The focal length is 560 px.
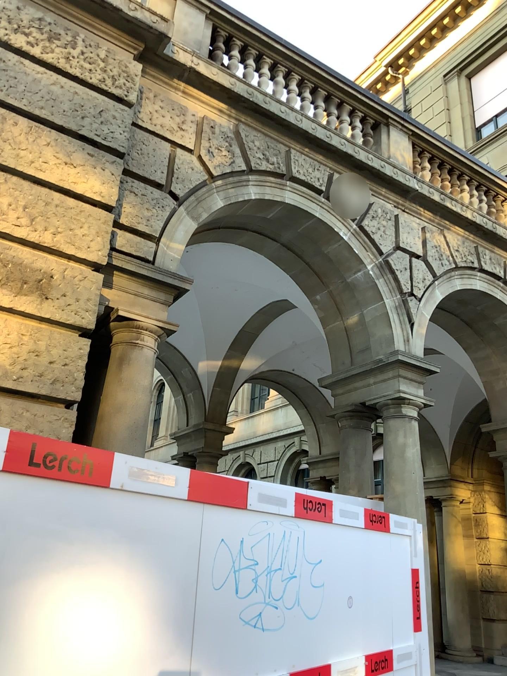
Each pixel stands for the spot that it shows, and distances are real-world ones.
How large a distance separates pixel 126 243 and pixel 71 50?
63.6 inches

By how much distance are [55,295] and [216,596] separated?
2169 millimetres

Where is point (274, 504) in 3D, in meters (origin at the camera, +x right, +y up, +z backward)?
(0.13, -1.04, -3.36)

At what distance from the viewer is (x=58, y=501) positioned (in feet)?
7.09

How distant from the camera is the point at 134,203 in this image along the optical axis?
4559 mm

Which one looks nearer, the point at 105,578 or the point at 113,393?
the point at 105,578

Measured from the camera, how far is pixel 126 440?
408cm

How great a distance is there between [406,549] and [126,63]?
190 inches

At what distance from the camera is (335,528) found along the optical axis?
3906 millimetres

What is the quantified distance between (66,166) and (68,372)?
156 centimetres

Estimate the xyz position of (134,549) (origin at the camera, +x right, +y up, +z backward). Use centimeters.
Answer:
(-51, -95, -244)

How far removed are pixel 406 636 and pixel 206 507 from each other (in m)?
2.95

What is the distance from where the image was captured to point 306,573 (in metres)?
3.52

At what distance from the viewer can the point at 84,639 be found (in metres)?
2.15

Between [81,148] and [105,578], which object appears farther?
[81,148]

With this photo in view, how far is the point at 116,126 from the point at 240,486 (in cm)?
310

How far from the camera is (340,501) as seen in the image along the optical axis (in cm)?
401

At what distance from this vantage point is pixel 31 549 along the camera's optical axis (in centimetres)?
203

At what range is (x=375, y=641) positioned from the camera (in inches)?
165

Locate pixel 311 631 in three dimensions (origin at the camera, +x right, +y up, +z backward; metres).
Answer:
(0.37, -1.86, -3.49)
